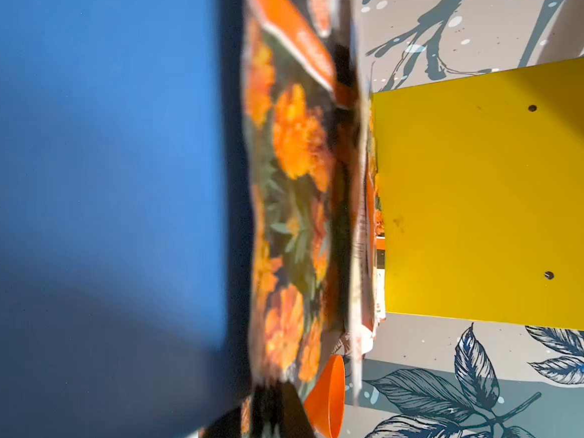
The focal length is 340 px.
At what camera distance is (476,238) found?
301 millimetres

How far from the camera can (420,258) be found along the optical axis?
314mm

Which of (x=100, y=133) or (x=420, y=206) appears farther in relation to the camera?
(x=420, y=206)

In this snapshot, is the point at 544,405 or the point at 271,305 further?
the point at 544,405

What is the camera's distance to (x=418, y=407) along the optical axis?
0.664 metres

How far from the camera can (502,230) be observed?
0.296 metres

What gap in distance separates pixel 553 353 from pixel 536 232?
1.466 feet

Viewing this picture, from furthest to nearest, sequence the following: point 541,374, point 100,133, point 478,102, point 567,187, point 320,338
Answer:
point 541,374
point 478,102
point 567,187
point 320,338
point 100,133

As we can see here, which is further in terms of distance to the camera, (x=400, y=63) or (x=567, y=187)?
(x=400, y=63)

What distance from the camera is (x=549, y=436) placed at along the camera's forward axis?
0.598 meters

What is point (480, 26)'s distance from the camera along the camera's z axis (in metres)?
0.494

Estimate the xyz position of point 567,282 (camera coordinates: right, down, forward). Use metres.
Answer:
(0.205, 0.044, 0.277)

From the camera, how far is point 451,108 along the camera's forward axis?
0.323 metres

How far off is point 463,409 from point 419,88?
559 millimetres

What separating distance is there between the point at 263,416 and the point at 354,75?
130 mm

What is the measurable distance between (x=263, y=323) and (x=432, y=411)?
69.9 centimetres

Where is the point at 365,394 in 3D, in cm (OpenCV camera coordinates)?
(14.0, 32.4, 69.7)

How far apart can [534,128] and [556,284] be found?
4.66 inches

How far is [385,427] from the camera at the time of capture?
677 mm

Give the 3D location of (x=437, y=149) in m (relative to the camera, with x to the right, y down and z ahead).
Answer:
(0.132, -0.060, 0.323)

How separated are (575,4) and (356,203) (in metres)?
0.500

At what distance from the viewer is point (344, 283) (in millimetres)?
154

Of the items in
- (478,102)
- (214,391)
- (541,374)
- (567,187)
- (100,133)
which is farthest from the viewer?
(541,374)
